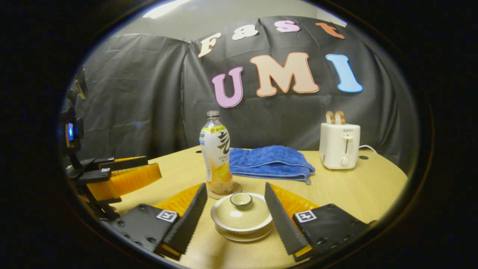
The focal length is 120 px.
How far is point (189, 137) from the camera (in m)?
0.93
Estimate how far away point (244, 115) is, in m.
0.73
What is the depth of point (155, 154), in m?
0.76
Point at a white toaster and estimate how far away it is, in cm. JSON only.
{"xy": [340, 145], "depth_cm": 26.3}
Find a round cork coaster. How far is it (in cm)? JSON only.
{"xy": [224, 193], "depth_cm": 25.0}
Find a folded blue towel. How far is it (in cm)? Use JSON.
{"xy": [269, 163], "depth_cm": 34.9}
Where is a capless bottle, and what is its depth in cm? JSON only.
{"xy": [217, 154], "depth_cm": 23.0}
